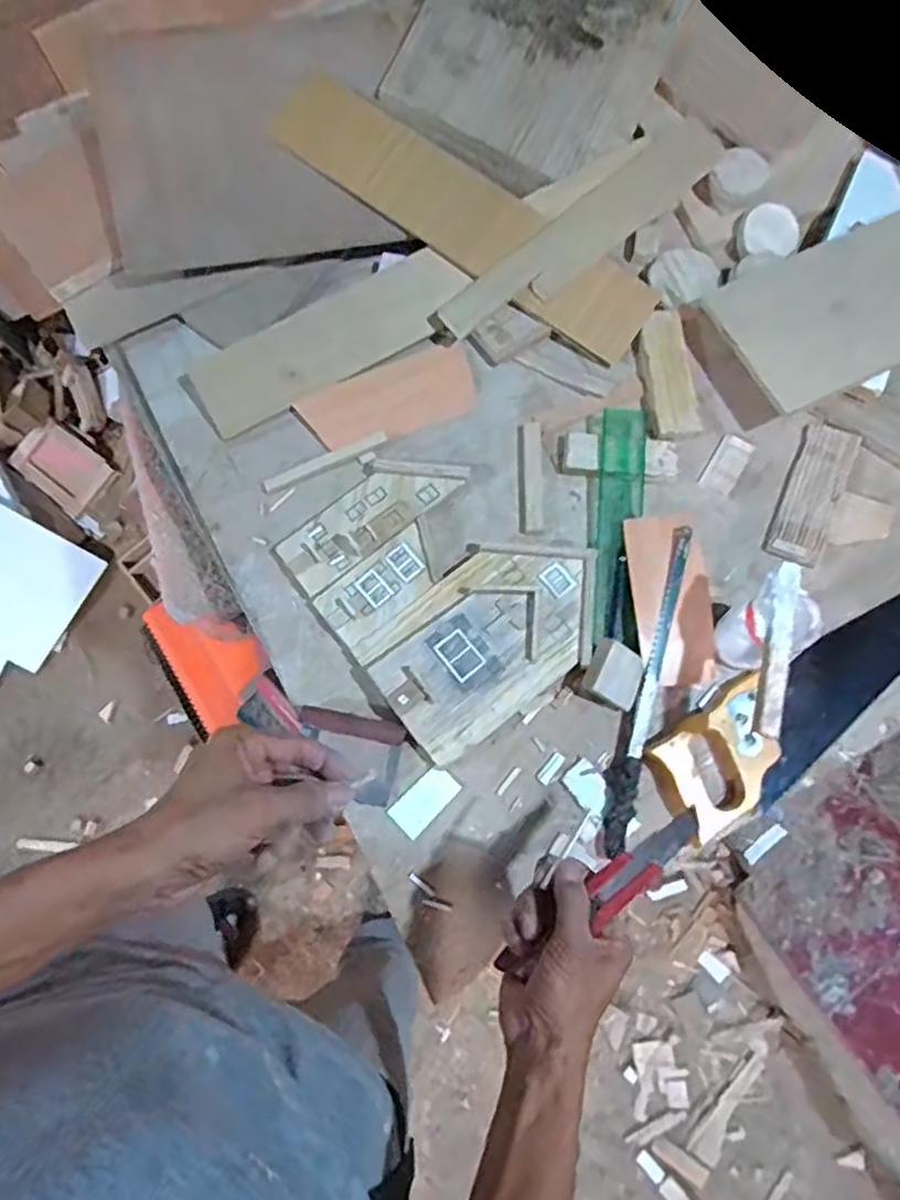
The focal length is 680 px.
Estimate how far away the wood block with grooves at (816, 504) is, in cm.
69.7
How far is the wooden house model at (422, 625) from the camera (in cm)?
66.2
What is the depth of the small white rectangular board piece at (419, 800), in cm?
62.7
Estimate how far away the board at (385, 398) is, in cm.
73.3
